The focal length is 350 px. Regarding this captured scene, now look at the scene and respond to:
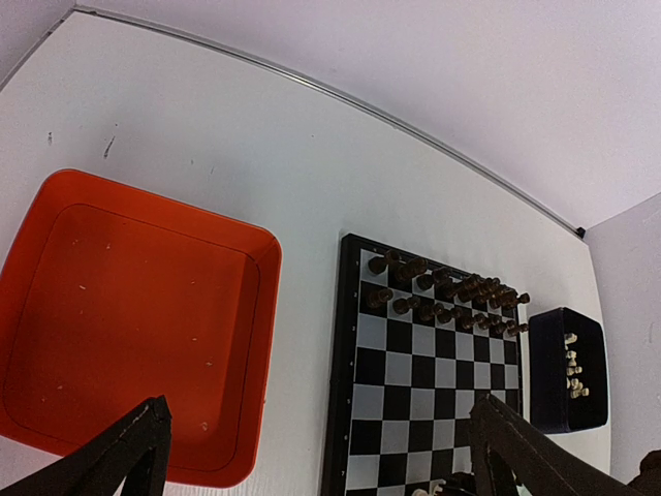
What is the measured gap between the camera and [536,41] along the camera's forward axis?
0.351 meters

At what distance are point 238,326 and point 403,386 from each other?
0.162 meters

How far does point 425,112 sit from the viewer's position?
19.69 inches

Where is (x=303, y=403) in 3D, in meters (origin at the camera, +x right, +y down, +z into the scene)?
(-0.015, 0.135, 0.271)

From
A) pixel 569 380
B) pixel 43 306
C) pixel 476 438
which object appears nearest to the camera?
pixel 476 438

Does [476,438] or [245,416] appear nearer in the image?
[476,438]

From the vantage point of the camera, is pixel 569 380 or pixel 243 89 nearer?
pixel 243 89

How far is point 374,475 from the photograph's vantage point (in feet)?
0.837

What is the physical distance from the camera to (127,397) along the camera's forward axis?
211mm

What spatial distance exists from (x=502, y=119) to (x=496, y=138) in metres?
0.047

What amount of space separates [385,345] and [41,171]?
352mm

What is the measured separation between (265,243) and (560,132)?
53.2 cm

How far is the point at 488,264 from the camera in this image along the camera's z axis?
0.457m

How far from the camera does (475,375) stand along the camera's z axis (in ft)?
1.144

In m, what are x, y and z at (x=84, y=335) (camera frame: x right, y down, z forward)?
(-0.175, 0.070, 0.213)

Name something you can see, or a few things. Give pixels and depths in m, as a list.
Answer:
- orange tray (134, 310): 0.239 m
- dark blue tray (546, 403): 0.376 m

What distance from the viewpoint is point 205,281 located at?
27.4 centimetres

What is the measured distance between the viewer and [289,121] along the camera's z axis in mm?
388
